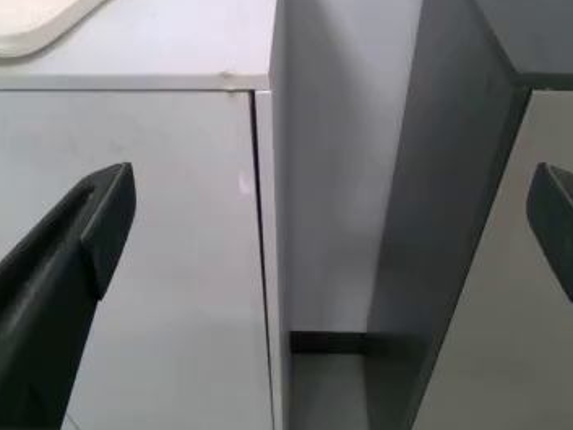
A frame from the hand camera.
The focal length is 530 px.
I need the actual distance from the point at column 142, row 135 to the point at column 47, row 80, not the on-screen one. I need it in mm.

Approx. 78 mm

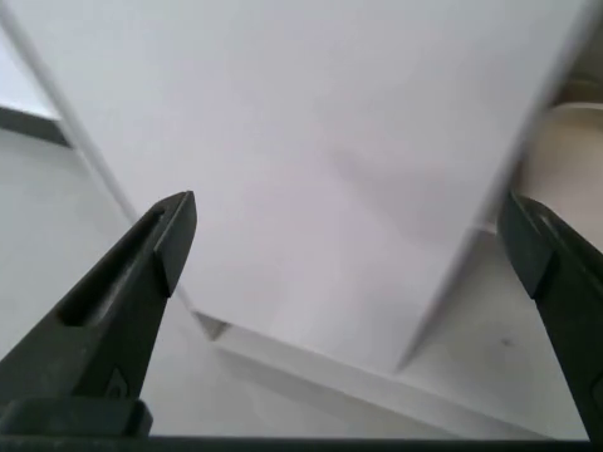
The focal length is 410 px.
I need the actual distance from the point at column 320, row 128 to the point at column 4, row 268, not the on-screen one. I need it in mm.

Approx. 789 mm

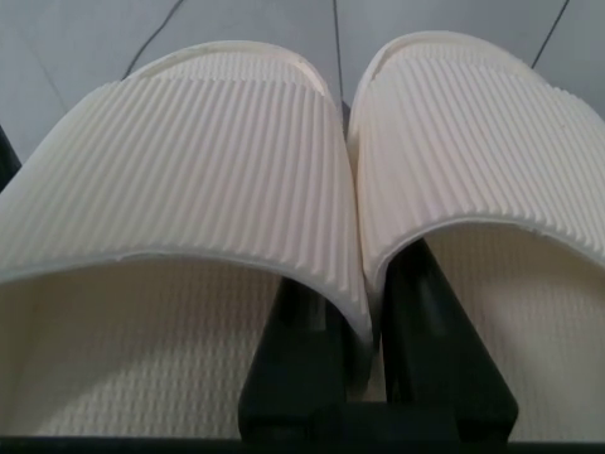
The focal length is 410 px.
I need the actual distance from the point at column 144, row 46 to the point at column 195, row 25, not the on-screen one. I need it in mm.

Approx. 131 mm

